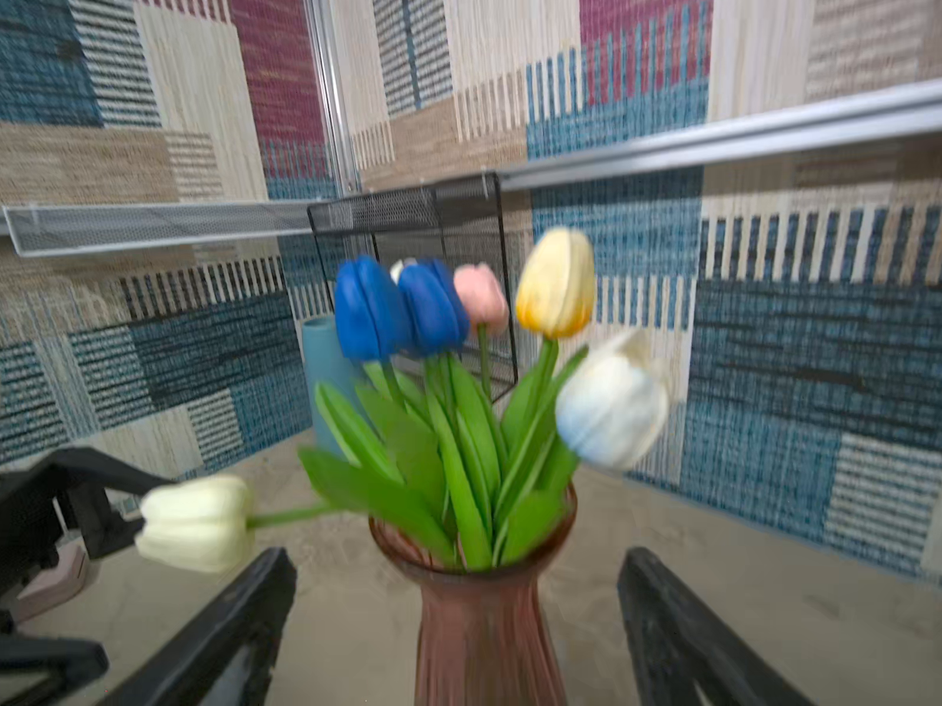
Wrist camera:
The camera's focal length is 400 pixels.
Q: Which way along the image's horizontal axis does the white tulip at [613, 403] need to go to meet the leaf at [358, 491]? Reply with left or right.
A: left
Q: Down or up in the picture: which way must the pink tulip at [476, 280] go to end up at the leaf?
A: down
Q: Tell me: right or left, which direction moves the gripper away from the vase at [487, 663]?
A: left
